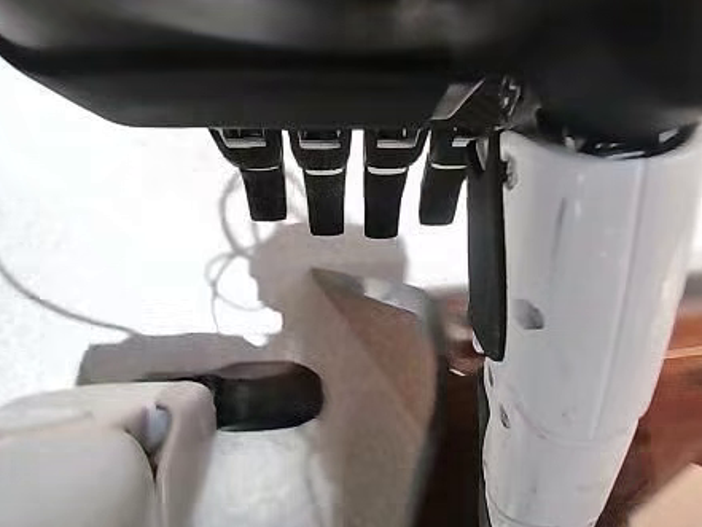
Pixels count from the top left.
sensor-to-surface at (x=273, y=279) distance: 53 cm
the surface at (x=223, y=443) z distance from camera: 50 cm
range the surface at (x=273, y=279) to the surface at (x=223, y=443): 16 cm
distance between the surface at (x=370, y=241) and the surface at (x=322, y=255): 5 cm
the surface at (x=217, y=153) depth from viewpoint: 54 cm
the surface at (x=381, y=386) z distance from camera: 52 cm
